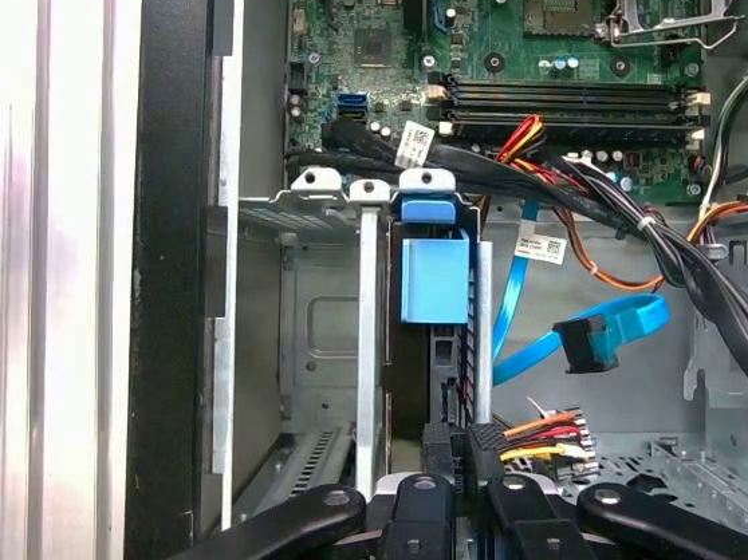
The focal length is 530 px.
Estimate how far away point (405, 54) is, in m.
0.309
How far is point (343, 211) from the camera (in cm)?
21.3
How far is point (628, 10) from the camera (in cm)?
30.7
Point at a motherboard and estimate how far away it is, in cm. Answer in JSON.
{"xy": [453, 24], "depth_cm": 30.9}
